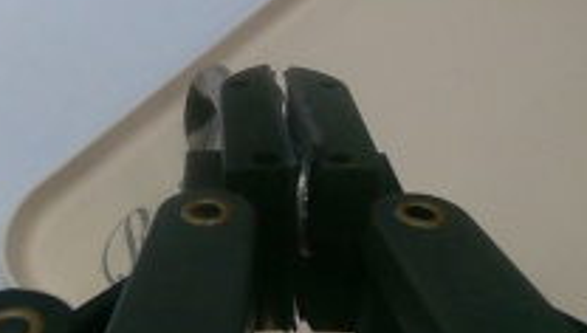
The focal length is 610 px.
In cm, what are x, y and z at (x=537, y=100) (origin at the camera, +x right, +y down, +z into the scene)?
(10.3, -2.9, 26.9)

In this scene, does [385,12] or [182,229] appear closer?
[182,229]

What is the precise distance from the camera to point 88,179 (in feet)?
0.869

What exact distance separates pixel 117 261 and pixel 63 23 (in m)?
0.165

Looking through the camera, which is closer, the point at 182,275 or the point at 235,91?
the point at 182,275

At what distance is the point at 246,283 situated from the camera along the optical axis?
0.220ft

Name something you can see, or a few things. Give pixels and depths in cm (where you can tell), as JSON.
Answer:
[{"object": "spoon", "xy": [204, 108]}, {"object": "tray", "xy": [543, 9], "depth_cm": 30.0}]

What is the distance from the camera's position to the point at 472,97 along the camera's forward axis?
10.75 inches

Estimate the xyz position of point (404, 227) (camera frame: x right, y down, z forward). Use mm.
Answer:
(14, 7, 78)

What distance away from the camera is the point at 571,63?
0.279 m

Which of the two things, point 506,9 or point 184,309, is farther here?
point 506,9

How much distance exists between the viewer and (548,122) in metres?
0.262

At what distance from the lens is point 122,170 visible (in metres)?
0.268

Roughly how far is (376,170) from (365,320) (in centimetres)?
2.1

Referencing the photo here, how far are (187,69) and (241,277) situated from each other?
0.755 ft

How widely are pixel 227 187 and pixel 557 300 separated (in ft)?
0.559

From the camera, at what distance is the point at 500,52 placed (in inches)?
11.32

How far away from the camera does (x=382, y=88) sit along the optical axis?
28.1 centimetres
